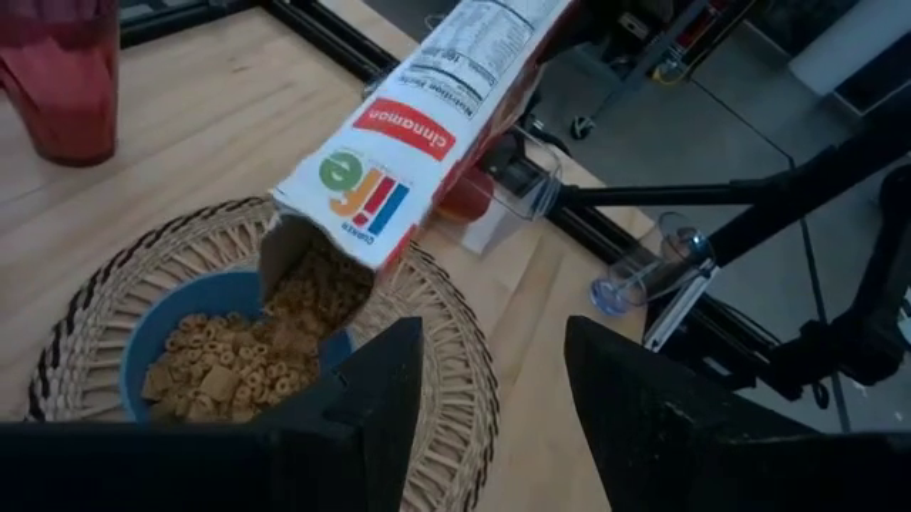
**Question:** Lining up with the bowl near [214, 373] — what's the left/right and up/down move for the gripper?
A. left: 19 centimetres; up: 14 centimetres
B. right: 19 centimetres; up: 14 centimetres
C. right: 19 centimetres; down: 14 centimetres
D. left: 19 centimetres; down: 14 centimetres
**Answer:** D

**Question:** Distance of the bowl near [214, 373] from the lens?
A. 34 centimetres
B. 17 centimetres
C. 12 centimetres
D. 24 centimetres
**Answer:** A

